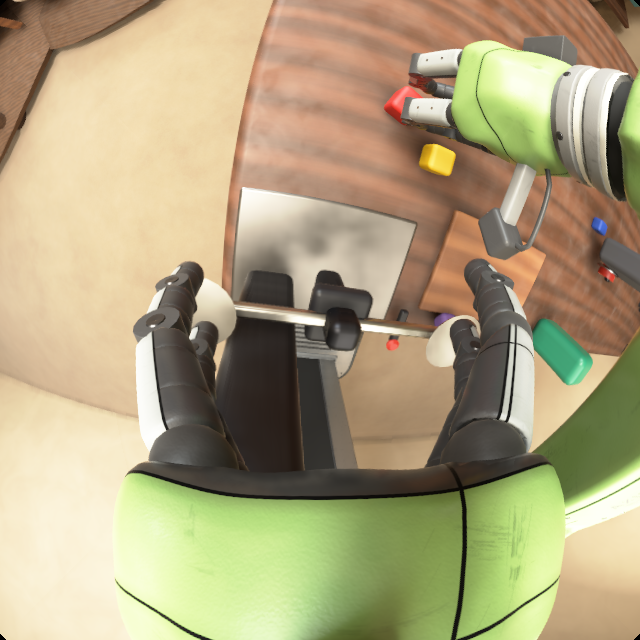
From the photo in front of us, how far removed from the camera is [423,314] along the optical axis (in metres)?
0.385

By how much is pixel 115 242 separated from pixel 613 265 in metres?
1.647

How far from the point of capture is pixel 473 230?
0.307 m

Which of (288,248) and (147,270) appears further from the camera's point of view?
(147,270)

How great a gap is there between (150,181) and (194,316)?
1.068m

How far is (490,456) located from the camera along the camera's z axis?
0.120 ft

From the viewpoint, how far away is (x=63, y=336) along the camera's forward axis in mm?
1177

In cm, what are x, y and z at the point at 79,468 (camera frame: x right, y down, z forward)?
(-162.2, 100.2, 110.1)

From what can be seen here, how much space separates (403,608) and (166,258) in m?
1.282

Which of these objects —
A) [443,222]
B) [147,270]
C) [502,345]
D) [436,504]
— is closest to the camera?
[436,504]

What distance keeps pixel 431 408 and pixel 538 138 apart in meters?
2.069

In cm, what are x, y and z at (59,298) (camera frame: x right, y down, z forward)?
(-151.3, -12.5, 104.4)

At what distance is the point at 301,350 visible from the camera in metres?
1.082

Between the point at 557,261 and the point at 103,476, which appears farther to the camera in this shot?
the point at 103,476

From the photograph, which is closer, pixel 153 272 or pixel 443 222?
pixel 443 222

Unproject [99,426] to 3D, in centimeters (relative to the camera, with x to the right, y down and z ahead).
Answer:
(-164.4, 79.4, 142.8)

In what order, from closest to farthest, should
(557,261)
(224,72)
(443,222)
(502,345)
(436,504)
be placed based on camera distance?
(436,504) → (502,345) → (443,222) → (557,261) → (224,72)

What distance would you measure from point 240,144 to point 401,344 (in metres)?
1.369

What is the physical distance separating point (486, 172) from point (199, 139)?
3.282 feet

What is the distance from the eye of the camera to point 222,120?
2.554 feet

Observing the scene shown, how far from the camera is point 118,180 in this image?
0.819m

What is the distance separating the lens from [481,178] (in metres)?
0.277

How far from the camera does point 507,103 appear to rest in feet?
0.225
